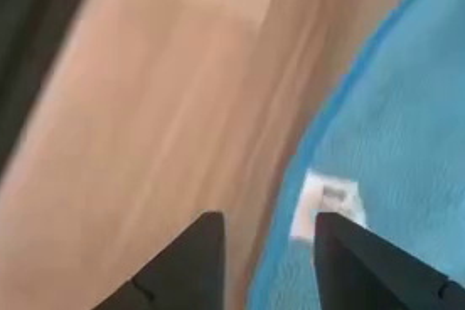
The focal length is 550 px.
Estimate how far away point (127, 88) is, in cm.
16.5
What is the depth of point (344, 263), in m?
0.09
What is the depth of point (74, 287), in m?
0.15
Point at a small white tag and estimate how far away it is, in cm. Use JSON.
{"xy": [329, 192], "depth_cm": 16.5}
